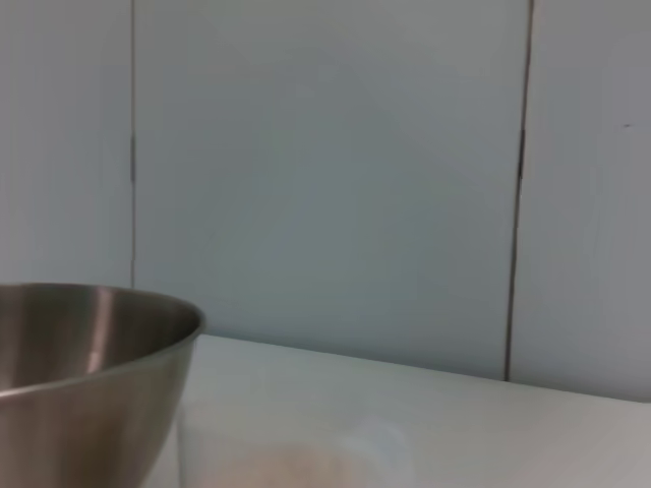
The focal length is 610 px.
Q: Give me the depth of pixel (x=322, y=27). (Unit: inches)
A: Roughly 22 inches from the viewpoint.
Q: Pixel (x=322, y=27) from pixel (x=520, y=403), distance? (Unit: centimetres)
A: Around 37 centimetres.
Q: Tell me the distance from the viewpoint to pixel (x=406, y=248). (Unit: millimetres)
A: It's about 557 millimetres away.
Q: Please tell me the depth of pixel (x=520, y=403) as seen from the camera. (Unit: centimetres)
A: The camera is 48 centimetres from pixel (x=520, y=403).
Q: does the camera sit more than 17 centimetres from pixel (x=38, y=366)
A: yep
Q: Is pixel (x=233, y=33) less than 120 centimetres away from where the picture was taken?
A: yep
